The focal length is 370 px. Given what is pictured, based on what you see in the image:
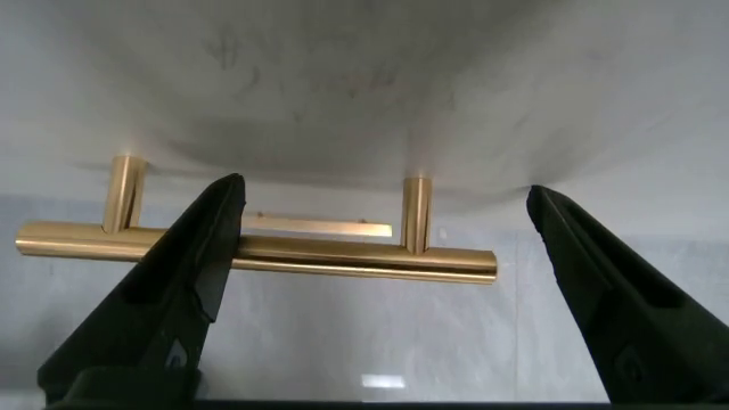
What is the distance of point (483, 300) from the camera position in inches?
21.14

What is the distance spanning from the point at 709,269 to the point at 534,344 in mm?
303

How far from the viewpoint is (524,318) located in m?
0.537

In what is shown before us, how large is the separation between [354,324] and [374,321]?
0.027 meters

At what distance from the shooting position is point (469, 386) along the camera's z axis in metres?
0.518

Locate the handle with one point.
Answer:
(256, 253)

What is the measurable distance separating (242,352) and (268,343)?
0.121 ft

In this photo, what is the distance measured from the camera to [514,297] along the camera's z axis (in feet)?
1.773

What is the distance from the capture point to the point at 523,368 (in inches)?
20.70

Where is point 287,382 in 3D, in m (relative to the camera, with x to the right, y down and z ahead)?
(-0.104, 0.243, 0.507)

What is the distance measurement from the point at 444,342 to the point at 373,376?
0.111 metres

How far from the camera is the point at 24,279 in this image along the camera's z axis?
0.504m

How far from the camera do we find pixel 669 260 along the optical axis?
0.564 meters

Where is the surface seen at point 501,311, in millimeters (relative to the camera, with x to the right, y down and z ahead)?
(199, 154, 536)

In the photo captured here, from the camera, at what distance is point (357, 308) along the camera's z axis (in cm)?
52.5
